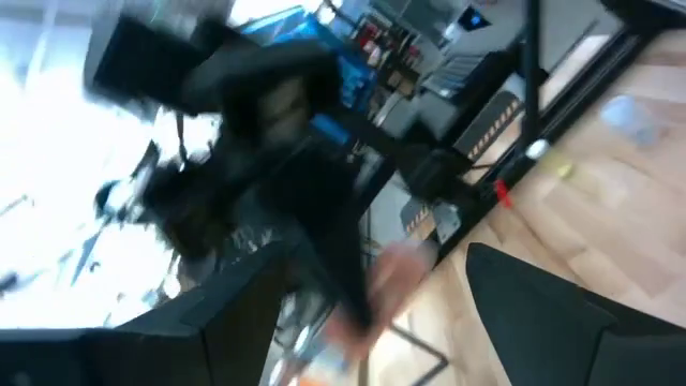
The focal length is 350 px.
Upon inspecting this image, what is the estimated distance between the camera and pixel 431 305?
588 millimetres

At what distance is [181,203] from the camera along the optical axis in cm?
17.9

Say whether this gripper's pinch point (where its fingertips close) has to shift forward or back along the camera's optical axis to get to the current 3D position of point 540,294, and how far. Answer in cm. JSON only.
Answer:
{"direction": "back", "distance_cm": 4.0}

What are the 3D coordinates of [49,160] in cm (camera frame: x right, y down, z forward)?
(-249.2, -30.2, 288.7)

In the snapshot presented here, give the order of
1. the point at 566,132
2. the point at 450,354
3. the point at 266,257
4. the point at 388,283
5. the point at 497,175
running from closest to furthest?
the point at 266,257
the point at 388,283
the point at 450,354
the point at 566,132
the point at 497,175

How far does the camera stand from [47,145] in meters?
2.84

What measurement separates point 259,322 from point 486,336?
44.3 cm

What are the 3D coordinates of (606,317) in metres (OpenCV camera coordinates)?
(0.046, 0.022, 0.061)

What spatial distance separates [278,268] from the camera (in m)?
0.09

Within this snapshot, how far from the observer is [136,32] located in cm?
17.9

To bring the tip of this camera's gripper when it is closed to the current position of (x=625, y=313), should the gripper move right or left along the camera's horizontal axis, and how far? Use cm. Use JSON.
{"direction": "right", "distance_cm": 4.1}

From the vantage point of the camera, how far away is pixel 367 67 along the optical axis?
1.34 metres

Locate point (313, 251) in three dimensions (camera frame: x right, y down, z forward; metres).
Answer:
(-0.015, 0.025, 0.156)

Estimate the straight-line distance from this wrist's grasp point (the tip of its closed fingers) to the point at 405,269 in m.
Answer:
0.06

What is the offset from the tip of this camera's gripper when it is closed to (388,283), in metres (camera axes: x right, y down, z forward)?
(0.009, 0.021, 0.051)

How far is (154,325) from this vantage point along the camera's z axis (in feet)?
0.19

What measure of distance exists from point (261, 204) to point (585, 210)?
0.42 m

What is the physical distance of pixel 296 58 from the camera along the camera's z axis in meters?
0.12

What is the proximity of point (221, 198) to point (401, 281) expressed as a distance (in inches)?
4.14

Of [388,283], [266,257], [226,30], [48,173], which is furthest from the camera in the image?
[48,173]

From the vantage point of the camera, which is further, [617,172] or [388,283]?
[617,172]

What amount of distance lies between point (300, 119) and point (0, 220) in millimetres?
3895

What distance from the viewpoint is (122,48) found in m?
0.18

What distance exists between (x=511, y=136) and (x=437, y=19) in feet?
10.93

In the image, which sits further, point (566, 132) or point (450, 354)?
point (566, 132)

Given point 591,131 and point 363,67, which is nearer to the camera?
point 591,131

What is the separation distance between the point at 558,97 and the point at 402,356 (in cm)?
50.0
